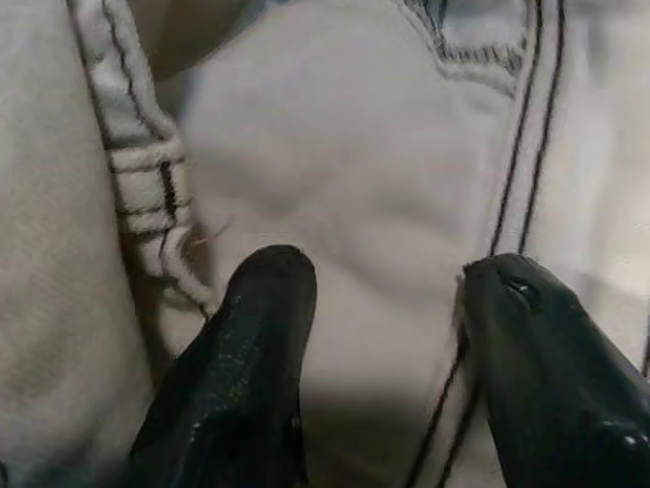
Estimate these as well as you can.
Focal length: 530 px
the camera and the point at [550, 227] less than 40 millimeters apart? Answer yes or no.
No
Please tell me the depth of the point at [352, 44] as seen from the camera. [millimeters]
About 128 millimeters
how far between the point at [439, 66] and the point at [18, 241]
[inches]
About 3.8 inches
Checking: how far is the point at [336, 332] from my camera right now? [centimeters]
About 10.1 centimeters
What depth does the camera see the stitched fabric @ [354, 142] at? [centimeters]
About 11.7 centimeters
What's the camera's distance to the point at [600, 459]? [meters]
About 0.060 meters
